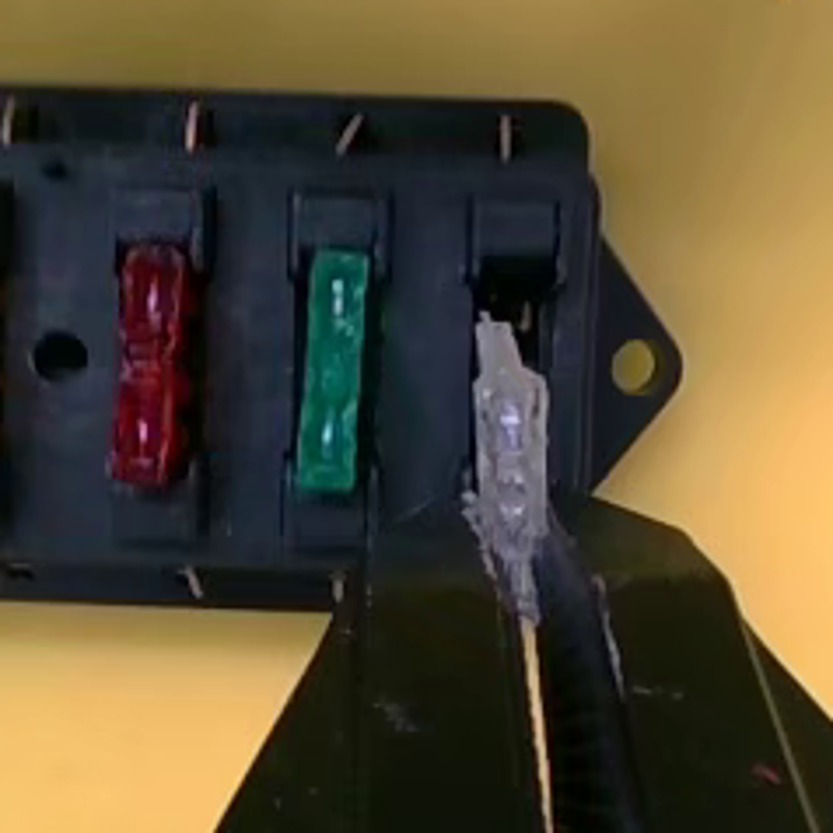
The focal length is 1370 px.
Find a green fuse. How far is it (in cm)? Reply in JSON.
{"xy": [327, 467], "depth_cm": 12.2}
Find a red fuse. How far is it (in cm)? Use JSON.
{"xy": [155, 397], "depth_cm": 12.2}
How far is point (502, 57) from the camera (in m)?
0.14
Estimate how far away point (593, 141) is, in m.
0.14
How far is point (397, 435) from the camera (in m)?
0.12
